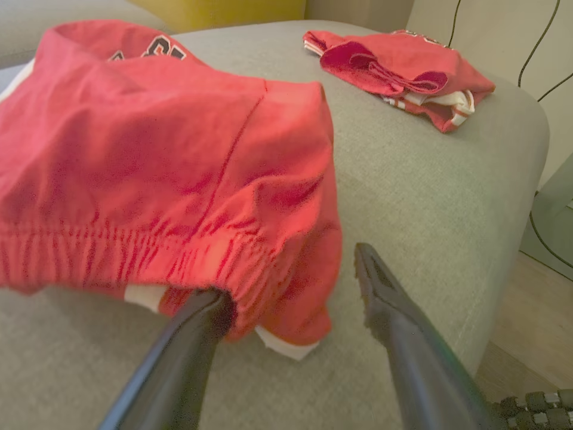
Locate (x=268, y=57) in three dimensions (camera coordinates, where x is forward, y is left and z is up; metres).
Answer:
(0.332, 0.020, 0.175)

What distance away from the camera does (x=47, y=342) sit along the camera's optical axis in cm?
11.0

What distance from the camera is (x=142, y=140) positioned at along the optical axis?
0.094 metres

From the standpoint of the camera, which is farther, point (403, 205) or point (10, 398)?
point (403, 205)

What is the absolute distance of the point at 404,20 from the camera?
82.9cm

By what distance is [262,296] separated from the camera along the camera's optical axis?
0.290 feet

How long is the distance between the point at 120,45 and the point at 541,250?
0.891 m

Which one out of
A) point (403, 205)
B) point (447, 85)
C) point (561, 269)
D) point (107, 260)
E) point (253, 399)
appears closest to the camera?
point (107, 260)

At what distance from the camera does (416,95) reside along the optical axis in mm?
284

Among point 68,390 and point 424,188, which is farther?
point 424,188

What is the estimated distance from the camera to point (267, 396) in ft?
0.375

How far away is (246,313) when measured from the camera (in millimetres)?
86

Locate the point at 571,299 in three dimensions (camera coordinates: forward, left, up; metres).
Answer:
(0.609, -0.647, -0.191)

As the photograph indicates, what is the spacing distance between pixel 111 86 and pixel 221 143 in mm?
64

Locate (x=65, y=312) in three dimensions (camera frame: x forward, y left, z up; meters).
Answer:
(0.118, 0.090, -0.040)

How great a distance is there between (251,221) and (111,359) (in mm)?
81

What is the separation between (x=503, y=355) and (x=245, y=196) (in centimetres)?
64.7

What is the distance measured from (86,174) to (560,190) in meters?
0.838

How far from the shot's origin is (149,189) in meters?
0.094

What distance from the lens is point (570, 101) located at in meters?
0.674

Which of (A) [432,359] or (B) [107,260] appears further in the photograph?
(B) [107,260]

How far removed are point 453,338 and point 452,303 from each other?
0.022m

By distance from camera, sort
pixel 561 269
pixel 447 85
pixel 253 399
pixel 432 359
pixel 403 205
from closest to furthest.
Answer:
pixel 432 359 < pixel 253 399 < pixel 403 205 < pixel 447 85 < pixel 561 269
